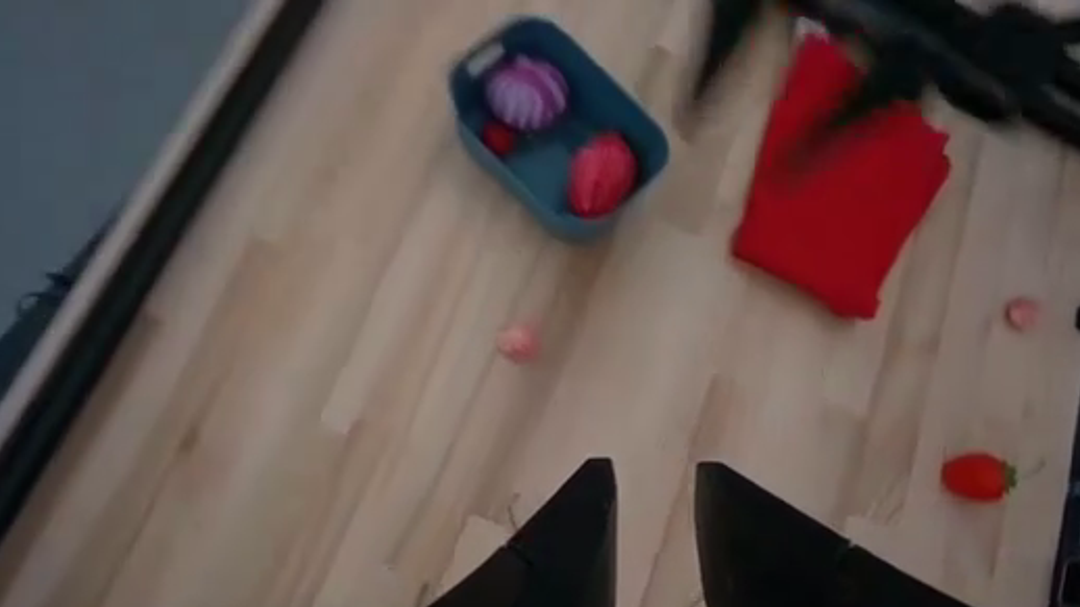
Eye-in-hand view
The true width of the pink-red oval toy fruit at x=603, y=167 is 5.0 centimeters.
